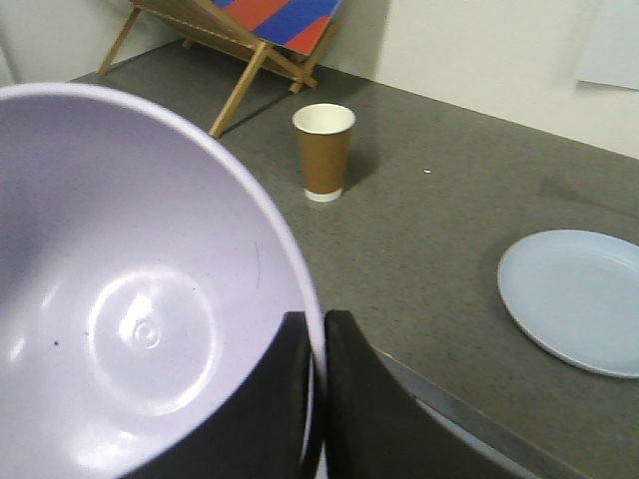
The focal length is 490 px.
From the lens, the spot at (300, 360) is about 9 cm away.
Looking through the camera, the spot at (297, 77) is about 106 cm away.
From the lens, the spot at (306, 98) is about 106 cm away.
